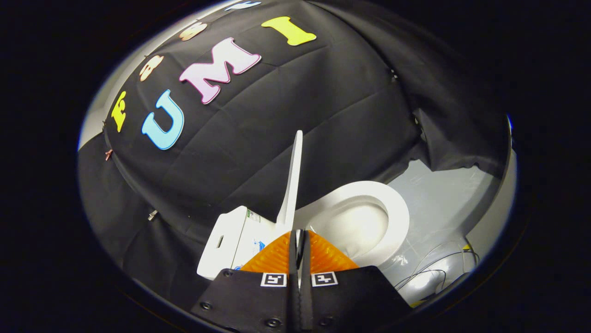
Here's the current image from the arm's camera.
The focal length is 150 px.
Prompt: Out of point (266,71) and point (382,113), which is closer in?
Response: Closer: point (266,71)

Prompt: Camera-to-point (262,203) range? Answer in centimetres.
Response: The depth is 85.5 centimeters.

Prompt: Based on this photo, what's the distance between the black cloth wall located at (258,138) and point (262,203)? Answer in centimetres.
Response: roughly 42.7 centimeters

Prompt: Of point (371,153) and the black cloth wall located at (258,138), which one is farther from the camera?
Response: Probably point (371,153).

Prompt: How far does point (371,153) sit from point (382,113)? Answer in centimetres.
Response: ~27.9 centimeters

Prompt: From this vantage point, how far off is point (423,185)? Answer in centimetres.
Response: Around 57.8 centimeters.

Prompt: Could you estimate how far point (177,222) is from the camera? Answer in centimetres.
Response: Maybe 79.6 centimeters.

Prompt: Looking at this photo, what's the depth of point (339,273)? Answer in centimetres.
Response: Its depth is about 6.6 centimeters.

